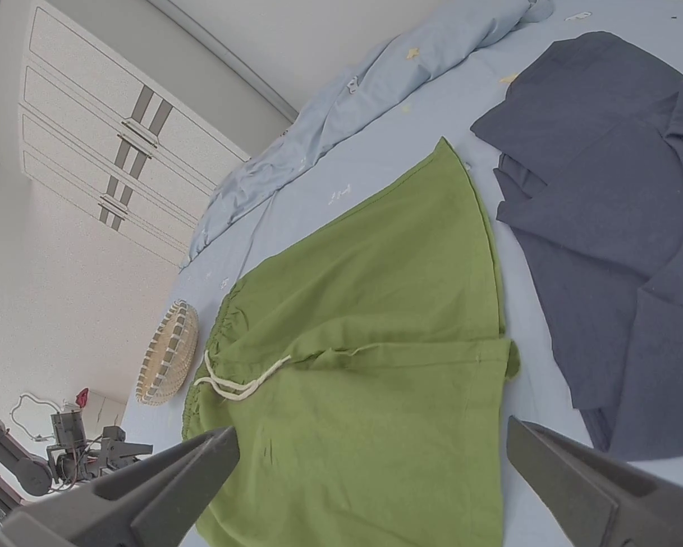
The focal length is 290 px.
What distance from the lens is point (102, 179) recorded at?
63.12 inches

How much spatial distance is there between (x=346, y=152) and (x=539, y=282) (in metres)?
0.51

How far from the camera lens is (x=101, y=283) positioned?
7.084 feet

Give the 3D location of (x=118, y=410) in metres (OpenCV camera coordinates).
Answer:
(-2.364, 1.391, 2.444)

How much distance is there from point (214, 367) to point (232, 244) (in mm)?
480

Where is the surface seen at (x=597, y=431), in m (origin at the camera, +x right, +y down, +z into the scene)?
(0.146, 0.090, 0.115)

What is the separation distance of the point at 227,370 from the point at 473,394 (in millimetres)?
366

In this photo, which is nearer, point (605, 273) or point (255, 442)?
point (605, 273)

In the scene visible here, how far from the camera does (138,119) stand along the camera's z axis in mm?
1236

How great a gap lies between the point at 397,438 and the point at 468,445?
0.172 ft

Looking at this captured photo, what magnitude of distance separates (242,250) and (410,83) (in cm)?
56.4

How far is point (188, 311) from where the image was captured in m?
0.62

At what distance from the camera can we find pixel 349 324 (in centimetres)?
28.8

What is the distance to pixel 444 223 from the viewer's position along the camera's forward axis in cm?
28.4

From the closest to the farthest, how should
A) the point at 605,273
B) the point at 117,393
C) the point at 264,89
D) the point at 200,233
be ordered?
the point at 605,273 < the point at 200,233 < the point at 264,89 < the point at 117,393

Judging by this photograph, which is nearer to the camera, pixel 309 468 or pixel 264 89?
pixel 309 468

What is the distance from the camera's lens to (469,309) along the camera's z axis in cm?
21.2

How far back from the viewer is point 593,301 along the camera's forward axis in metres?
0.15

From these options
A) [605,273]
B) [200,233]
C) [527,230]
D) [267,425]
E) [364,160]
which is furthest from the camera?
[200,233]

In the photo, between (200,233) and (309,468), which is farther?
(200,233)

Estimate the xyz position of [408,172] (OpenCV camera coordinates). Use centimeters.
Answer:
(8.7, -13.5, 37.0)

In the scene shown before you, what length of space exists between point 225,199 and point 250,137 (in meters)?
0.60

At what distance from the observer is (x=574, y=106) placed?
0.23 m
